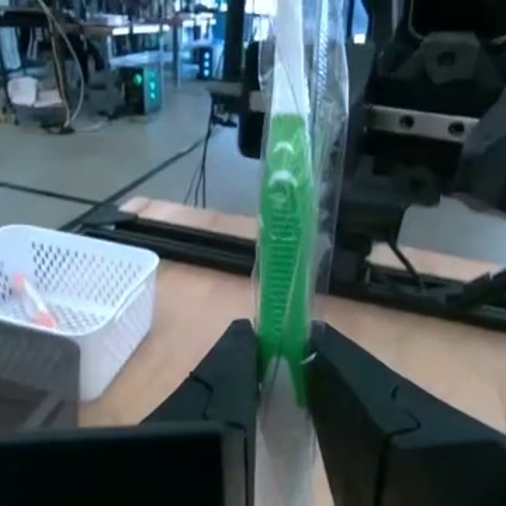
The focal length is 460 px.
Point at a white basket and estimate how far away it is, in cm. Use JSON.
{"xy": [92, 276], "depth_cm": 50.6}
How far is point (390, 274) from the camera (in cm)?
59.6
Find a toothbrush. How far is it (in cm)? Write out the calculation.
Location: (286, 252)
Opposite edges: (257, 252), (314, 253)
Size in pixels = √((314 - 257)² + (253 - 252)²) = 57 px
True size ≈ 1.1 cm
Distance from the camera = focal length × true size / size in pixels = 460 × 1.1 / 57 = 8.9 cm
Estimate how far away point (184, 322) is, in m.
0.514
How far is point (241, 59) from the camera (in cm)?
108.4
